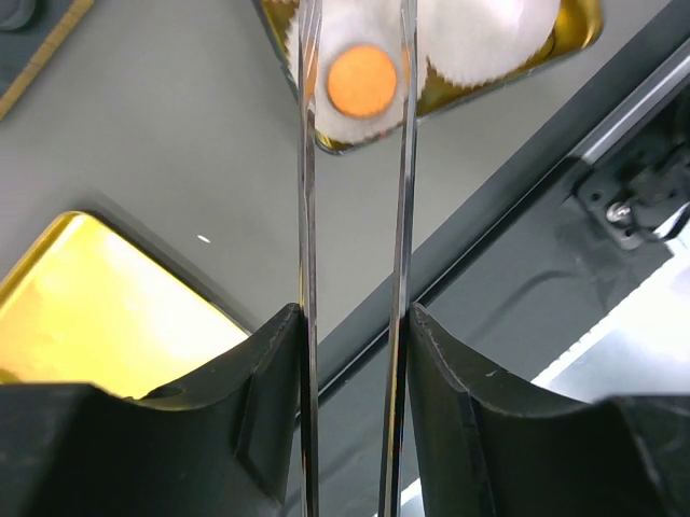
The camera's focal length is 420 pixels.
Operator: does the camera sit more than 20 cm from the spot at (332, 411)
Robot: yes
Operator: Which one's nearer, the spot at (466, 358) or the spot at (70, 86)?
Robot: spot at (466, 358)
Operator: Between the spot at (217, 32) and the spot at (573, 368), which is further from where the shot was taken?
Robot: spot at (573, 368)
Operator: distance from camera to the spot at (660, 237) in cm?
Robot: 31.3
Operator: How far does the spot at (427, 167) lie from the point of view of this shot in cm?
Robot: 29.6
